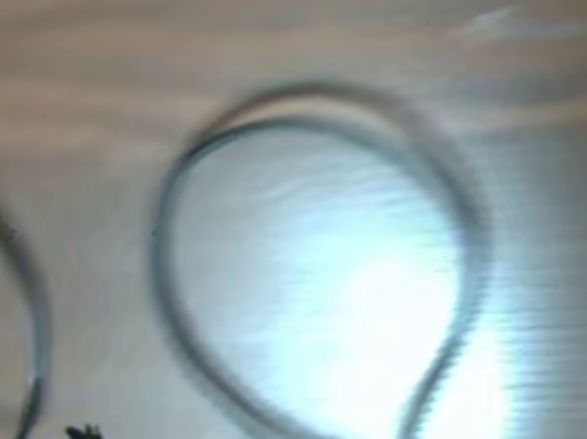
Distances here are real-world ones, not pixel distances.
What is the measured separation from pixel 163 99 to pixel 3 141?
0.070m

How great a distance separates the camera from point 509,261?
295mm

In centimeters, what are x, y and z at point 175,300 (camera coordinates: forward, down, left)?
(34.5, 3.3, 4.6)

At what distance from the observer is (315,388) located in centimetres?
34.2

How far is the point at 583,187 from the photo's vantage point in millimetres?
275

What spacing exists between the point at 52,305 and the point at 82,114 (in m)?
0.088

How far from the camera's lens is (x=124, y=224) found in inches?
13.30

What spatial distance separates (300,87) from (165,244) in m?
0.088

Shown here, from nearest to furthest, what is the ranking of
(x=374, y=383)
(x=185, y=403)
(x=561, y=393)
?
(x=561, y=393) < (x=374, y=383) < (x=185, y=403)

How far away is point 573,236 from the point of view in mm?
283

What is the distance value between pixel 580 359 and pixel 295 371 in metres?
0.118

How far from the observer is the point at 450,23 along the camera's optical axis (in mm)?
268

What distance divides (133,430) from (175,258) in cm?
9.1

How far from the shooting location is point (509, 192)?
284mm

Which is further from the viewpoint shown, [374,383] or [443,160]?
[374,383]

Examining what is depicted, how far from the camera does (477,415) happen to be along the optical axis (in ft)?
1.067

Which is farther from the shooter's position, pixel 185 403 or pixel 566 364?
pixel 185 403

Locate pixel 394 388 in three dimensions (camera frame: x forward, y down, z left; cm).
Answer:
(33.1, 7.0, -4.2)

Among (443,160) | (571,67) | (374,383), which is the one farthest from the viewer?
(374,383)

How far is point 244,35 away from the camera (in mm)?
292

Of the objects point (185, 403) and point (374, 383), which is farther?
point (185, 403)

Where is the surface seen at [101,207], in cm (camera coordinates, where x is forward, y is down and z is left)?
(33.8, -0.5, 7.3)
